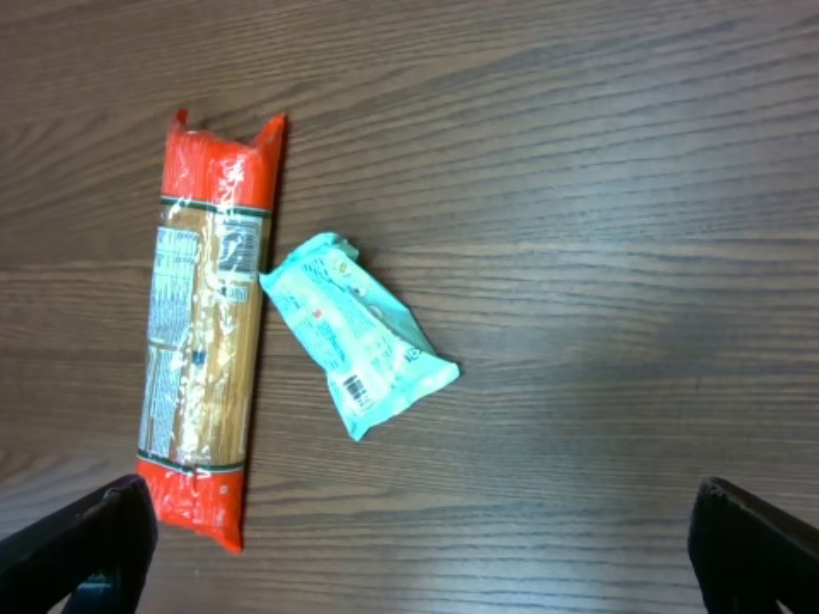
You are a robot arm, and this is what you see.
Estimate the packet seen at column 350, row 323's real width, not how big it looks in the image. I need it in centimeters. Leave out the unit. 6.9
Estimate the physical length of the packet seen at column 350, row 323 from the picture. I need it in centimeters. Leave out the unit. 12.5
